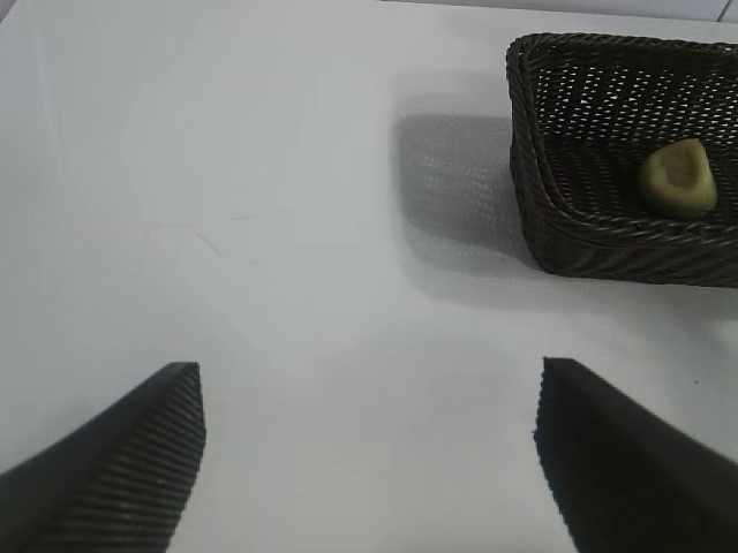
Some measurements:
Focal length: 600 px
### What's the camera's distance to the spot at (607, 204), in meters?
0.478

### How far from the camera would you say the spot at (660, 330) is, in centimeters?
42.2

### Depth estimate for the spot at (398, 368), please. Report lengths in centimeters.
38.8

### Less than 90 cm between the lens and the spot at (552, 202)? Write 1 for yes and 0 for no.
1

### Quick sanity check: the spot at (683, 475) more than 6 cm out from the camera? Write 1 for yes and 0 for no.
1

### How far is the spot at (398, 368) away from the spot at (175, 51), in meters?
0.391

